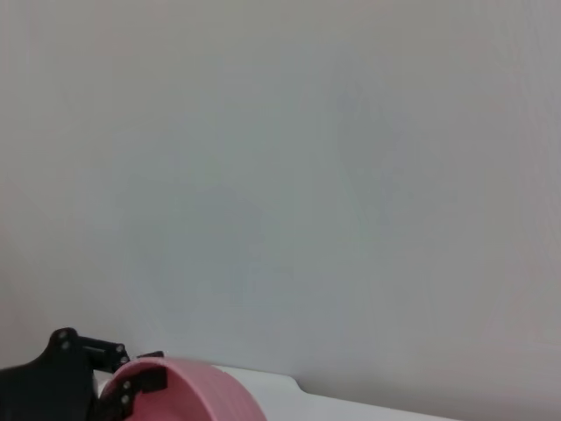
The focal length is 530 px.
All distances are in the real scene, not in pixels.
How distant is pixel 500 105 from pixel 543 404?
267 millimetres

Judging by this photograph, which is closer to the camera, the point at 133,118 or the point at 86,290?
the point at 133,118

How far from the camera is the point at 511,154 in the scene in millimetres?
410

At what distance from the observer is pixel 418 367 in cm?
54.2

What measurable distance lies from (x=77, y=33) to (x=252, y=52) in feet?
0.935

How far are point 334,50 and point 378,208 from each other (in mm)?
148

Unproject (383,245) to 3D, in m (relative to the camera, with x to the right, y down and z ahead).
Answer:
(0.093, 0.032, 0.511)

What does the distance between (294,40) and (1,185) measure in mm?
721

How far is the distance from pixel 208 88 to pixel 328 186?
0.171 metres

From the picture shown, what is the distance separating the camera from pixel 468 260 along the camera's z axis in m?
0.464

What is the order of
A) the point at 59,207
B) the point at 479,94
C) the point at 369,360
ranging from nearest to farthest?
the point at 479,94 < the point at 369,360 < the point at 59,207

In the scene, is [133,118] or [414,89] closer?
[414,89]

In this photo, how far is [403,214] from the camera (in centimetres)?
48.4

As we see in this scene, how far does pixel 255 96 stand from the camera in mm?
534

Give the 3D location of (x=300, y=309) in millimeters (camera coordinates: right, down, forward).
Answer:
(16, 113, 615)

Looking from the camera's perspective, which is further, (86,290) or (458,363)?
(86,290)

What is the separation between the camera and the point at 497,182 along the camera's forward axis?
0.424 m

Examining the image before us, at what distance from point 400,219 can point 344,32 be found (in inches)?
6.77

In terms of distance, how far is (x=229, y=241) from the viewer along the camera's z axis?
64.5 centimetres

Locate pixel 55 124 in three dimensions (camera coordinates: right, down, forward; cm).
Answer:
(-33.6, -12.7, 78.1)

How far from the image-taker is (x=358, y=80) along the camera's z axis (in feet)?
1.507

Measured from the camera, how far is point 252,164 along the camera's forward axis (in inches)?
22.55

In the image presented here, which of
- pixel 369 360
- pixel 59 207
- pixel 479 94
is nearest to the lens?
pixel 479 94
